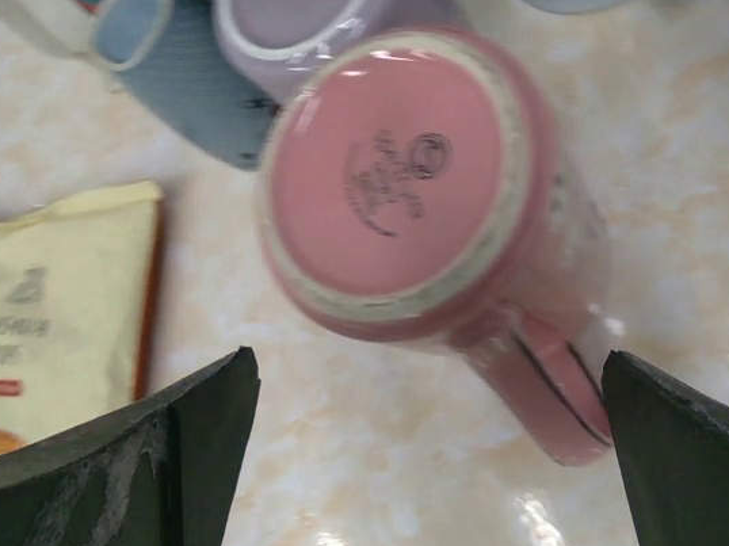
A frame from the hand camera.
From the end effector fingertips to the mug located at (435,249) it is 0.031 m.
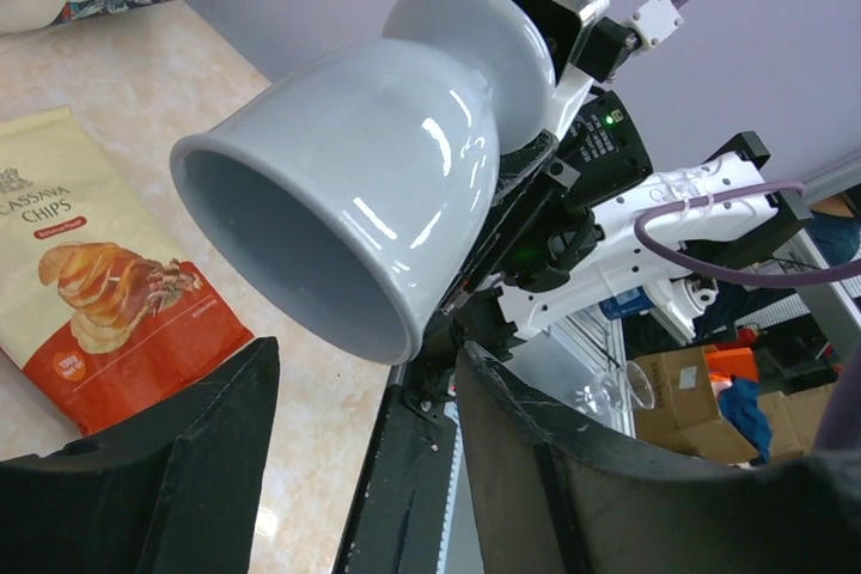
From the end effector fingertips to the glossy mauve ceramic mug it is 0.052 m.
